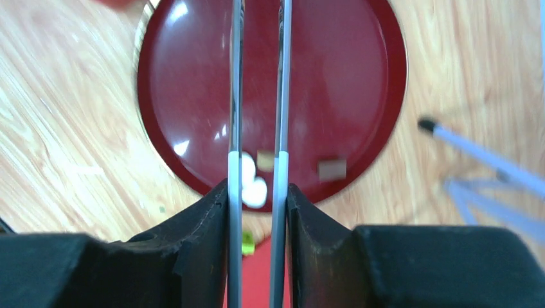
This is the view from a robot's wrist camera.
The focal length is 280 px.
Tell me the distance between point <441, 195> and point <171, 72>.
a. 41.8cm b. 66.3cm

a

How far is point <461, 63> away from point <449, 16>?
a. 6.2cm b. 4.2cm c. 9.3cm

a

Which object has the greater depth, point <441, 195> or point <449, 16>?
a. point <441, 195> b. point <449, 16>

a

Can you tell how far point <171, 72> is from the camera?
a. 17.6cm b. 6.3cm c. 10.6cm d. 29.2cm

d

What's the z-distance of point <208, 151> from the camera?
a. 52.7cm b. 32.6cm

b

At what distance from the camera does point <465, 159> appear?
a. 40.7cm b. 19.1cm

a

Would you say point <461, 63> sits under 23cm away from the camera?
a. Yes b. No

b

Q: distance between point <465, 159> and point <430, 104>?
a. 21.5cm b. 11.3cm

b

